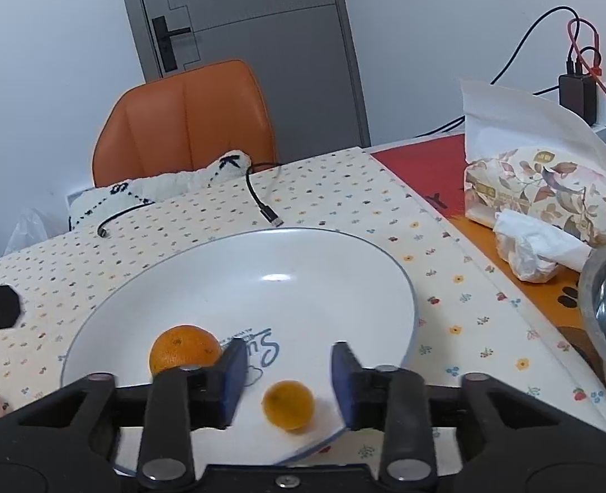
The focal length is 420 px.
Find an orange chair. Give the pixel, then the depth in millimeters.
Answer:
(186,120), 939 millimeters

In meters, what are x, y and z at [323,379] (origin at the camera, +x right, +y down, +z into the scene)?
(0.011, 0.071, 0.217)

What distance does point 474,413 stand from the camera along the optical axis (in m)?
0.07

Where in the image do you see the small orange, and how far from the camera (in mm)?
[287,405], 169 mm

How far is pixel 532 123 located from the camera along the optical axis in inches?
10.65

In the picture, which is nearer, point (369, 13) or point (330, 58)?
point (369, 13)

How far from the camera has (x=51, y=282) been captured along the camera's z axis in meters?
0.41

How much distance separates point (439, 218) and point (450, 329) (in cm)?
14.0

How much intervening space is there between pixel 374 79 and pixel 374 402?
1.69m

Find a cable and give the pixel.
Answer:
[269, 214]

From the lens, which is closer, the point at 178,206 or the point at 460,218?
the point at 460,218

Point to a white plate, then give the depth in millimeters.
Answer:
(275,244), 306 millimeters

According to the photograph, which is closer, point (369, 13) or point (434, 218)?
point (434, 218)

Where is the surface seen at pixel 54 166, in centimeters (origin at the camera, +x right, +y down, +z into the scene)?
(-108.2, -35.3, 157.3)

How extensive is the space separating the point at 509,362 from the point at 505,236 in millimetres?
102

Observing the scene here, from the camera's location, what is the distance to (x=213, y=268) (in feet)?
1.01

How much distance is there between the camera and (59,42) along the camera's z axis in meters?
1.37

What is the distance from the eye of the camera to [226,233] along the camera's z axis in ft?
1.36

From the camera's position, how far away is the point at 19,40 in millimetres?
1303

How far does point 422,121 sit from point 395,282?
4.066 ft

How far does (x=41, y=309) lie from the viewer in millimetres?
359

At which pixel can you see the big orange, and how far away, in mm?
(184, 350), 211 mm

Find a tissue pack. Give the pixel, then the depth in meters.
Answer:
[543,193], 0.269 meters
